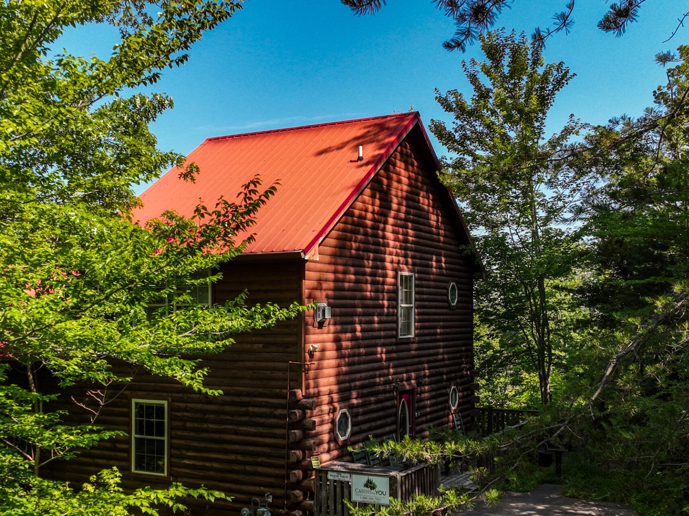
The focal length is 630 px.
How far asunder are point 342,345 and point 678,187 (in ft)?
24.2

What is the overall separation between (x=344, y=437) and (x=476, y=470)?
904 cm

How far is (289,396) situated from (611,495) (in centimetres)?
754

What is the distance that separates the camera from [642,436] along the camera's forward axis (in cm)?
496

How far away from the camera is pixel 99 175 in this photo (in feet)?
26.1

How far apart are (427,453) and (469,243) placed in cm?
1599

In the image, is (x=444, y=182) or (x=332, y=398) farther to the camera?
(x=444, y=182)

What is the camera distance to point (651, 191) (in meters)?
7.29

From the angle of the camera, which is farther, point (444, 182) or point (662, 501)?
point (444, 182)

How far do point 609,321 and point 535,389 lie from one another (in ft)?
27.8

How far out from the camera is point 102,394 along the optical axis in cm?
1424

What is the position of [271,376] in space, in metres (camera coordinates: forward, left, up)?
(12.58, 1.52, -2.45)

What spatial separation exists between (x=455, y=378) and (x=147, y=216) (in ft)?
35.0

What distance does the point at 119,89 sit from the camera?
27.1 ft

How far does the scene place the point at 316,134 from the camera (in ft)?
56.0

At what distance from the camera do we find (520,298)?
71.6ft

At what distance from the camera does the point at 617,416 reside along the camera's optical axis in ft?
16.5

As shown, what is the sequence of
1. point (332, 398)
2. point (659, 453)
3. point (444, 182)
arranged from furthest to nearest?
point (444, 182) > point (332, 398) > point (659, 453)

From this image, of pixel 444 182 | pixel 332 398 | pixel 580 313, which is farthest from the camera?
pixel 580 313

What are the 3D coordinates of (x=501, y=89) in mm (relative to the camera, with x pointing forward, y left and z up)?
(22608, -5184, 5588)

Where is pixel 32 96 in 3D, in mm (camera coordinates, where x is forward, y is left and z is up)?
(6934, 3506, 1794)

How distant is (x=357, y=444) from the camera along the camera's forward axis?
14.3m
